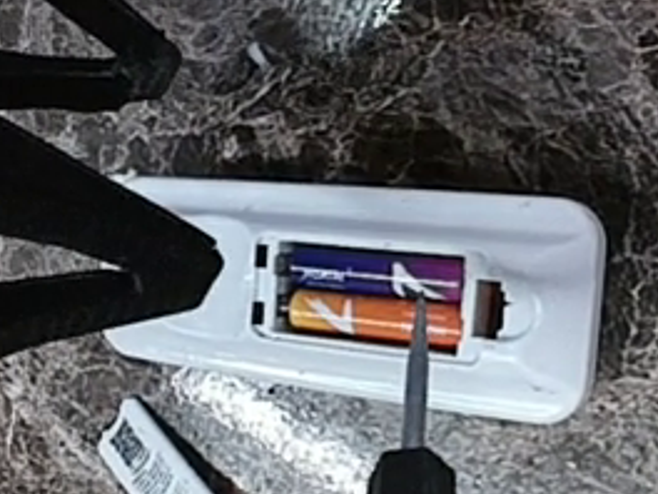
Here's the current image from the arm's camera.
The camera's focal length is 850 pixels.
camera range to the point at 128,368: 246 millimeters
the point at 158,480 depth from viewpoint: 237 millimeters
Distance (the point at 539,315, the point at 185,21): 132 millimeters
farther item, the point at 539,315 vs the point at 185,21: the point at 185,21
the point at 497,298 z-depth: 178 millimeters
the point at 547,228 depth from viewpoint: 174 millimeters
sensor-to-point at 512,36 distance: 195 millimeters
